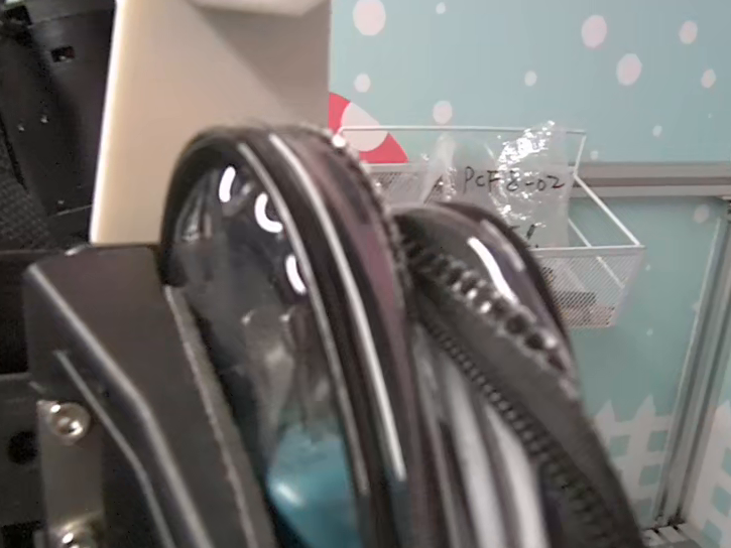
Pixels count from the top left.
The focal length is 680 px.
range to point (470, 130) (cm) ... 65
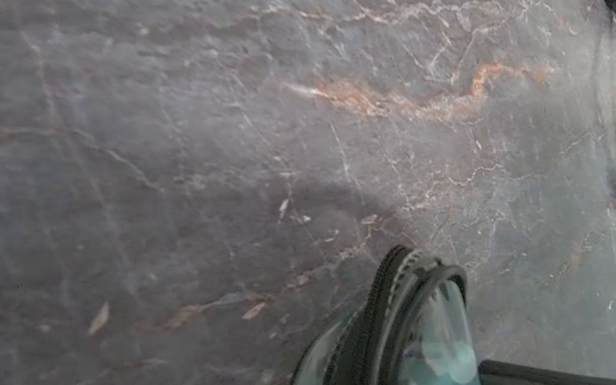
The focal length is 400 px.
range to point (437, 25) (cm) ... 17
